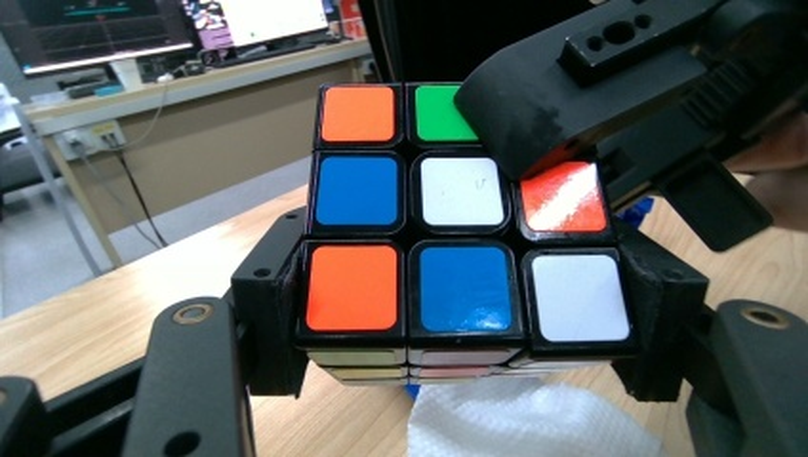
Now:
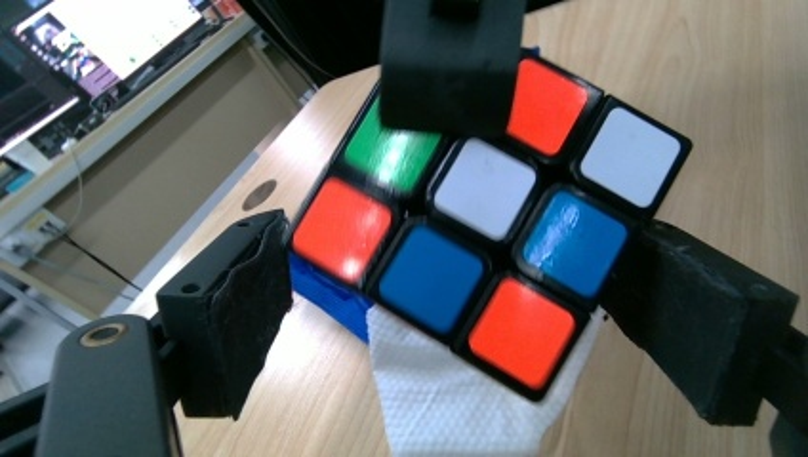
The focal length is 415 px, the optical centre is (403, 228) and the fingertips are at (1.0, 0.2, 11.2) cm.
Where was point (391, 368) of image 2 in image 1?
[428, 428]
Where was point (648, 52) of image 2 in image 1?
[749, 247]
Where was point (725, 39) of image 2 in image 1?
out of view
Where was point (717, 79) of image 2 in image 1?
out of view
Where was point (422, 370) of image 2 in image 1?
[456, 444]
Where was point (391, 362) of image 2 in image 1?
[431, 423]
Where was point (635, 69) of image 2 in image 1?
[732, 258]
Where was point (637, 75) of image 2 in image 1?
[732, 264]
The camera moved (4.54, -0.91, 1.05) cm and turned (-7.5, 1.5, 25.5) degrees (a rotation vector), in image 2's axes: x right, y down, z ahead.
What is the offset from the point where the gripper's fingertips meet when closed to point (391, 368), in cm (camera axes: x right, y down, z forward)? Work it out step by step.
Match in image 1: (428, 428)
Lens distortion: small
Corrected for the turn = (428, 428) rotated by (7.5, -1.5, -25.5) degrees = (484, 340)
Parallax in x = 484 − 391 = 93 px
Pixels from centre = 484 − 403 = 81 px
Depth = (focal length × move right − pixels from centre × move ahead) / parallax = (415 × 4.54 − 81 × 1.05) / 93 = (1884.1 − 85.05) / 93 = 1799.05 / 93 = 19.3 cm
Right of the camera = (x − centre x) × depth / focal length = (391 − 403) × 19.3 / 415 = -0.6 cm
Down from the camera = (y − centre y) × depth / focal length = (368 − 228) × 19.3 / 415 = 6.5 cm
Offset = (right, down, depth) − fingertips = (-0.6, 6.5, 19.3) − (1.0, 0.2, 11.2) = (-1.6, 6.3, 8.1) cm
Between the fingers? no
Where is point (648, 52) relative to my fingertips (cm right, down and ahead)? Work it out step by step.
Match in image 1: (749, 247)
Lens distortion: small
Corrected for the turn = (749, 247) rotated by (7.5, -1.5, -25.5) degrees = (703, 45)
Parallax in x = 703 − 648 = 55 px
Pixels from centre = 703 − 403 = 300 px
Depth = (focal length × move right − pixels from centre × move ahead) / parallax = (415 × 4.54 − 300 × 1.05) / 55 = (1884.1 − 315) / 55 = 1569.1 / 55 = 28.5 cm
Right of the camera ≈ 17.1 cm
Down from the camera ≈ -12.2 cm
Offset = (right, down, depth) − fingertips = (17.1, -12.2, 28.5) − (1.0, 0.2, 11.2) = (16.1, -12.4, 17.3) cm
Between the fingers? no
